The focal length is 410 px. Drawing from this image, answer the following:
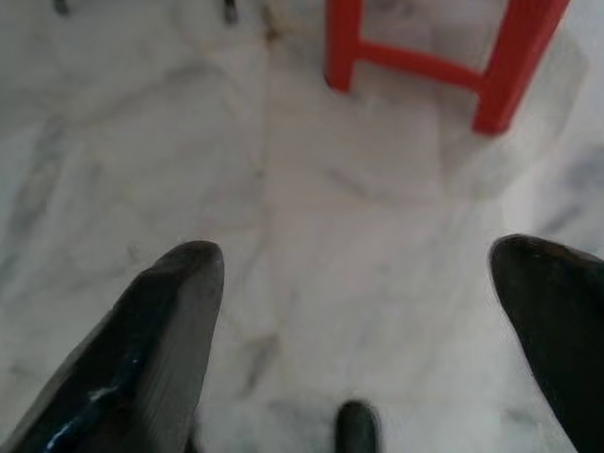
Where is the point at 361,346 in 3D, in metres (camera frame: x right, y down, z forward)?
(0.098, 0.198, 0.679)

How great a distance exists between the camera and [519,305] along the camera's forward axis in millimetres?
90

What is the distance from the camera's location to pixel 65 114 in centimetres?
89.1

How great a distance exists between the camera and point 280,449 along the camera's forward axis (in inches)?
26.00

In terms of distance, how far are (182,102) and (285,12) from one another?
11.55 inches

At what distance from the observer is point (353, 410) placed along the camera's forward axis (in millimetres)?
646

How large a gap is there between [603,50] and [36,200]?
3.789 feet

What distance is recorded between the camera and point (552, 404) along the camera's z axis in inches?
3.16

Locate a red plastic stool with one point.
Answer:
[438, 58]

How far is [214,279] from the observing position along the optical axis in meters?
0.095

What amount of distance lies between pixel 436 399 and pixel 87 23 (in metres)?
1.048

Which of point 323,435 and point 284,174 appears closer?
point 323,435

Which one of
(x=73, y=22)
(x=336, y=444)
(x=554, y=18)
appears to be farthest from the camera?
(x=73, y=22)

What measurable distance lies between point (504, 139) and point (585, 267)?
2.482 feet

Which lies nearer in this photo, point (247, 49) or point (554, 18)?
point (554, 18)

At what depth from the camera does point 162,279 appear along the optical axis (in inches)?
2.86

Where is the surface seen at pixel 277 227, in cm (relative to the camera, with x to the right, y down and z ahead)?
(-4.7, 0.2, 78.5)

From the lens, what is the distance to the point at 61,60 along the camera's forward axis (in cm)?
91.9
